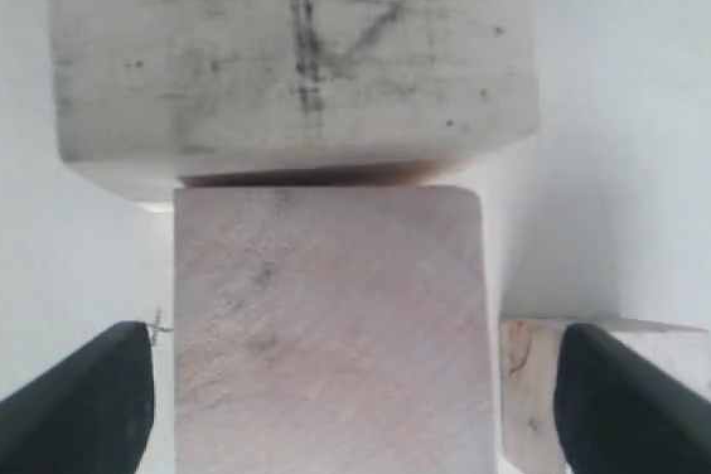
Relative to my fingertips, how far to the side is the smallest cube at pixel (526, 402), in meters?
right: 0.046 m
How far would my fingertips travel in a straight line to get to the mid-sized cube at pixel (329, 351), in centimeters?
1.3 cm
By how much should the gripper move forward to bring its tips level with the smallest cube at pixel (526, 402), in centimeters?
3.3 cm
